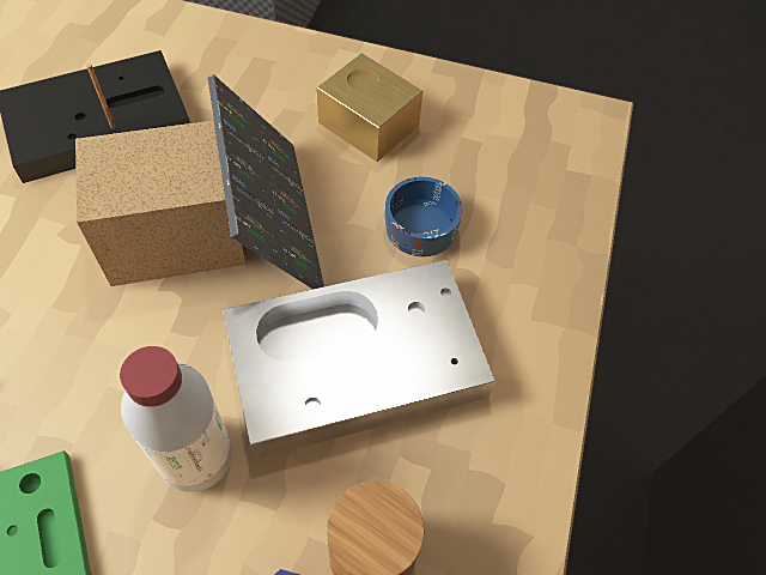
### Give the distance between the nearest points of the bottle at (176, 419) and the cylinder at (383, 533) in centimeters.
9

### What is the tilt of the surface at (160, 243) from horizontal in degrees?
90

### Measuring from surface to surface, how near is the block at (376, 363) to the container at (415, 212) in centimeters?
2

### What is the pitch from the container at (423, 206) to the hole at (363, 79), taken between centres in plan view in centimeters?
14

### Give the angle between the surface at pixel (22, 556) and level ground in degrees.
0

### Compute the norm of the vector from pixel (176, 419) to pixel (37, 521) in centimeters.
15

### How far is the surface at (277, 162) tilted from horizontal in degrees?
58

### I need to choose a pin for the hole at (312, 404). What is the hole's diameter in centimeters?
1

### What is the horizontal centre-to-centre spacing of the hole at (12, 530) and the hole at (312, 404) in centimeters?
20

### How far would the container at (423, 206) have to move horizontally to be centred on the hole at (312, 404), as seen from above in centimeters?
19

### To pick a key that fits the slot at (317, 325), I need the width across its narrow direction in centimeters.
5

